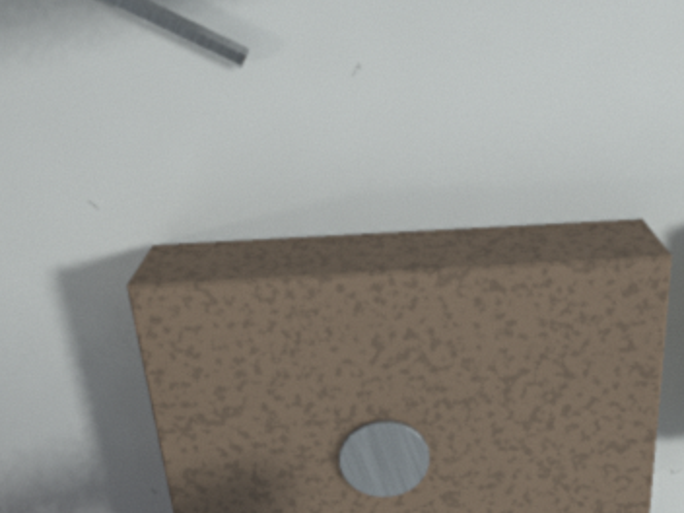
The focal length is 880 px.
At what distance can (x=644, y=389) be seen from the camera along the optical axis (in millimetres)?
203

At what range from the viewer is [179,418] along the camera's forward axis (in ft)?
0.690

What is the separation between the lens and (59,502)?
25.3 cm

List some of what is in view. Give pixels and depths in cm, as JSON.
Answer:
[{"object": "box", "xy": [422, 348], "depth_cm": 20.1}, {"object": "coin", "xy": [383, 457], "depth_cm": 21.0}]

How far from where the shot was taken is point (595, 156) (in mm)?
209
